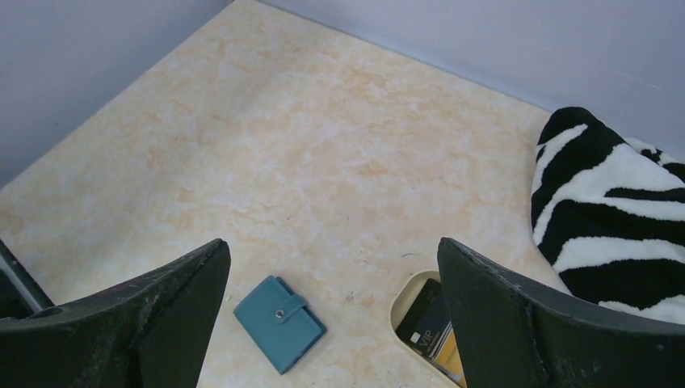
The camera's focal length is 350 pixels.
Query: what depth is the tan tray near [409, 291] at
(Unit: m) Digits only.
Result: 0.447
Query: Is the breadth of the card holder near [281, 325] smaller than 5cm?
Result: No
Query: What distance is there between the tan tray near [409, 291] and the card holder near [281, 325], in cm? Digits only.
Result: 16.8
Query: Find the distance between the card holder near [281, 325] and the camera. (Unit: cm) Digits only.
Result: 43.9
